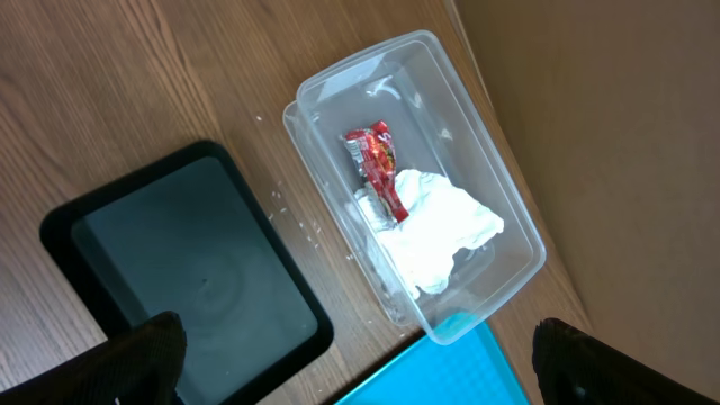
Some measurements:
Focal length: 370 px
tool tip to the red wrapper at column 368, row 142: 0.39 m
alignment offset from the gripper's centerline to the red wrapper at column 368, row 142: right by 0.01 m and down by 0.06 m
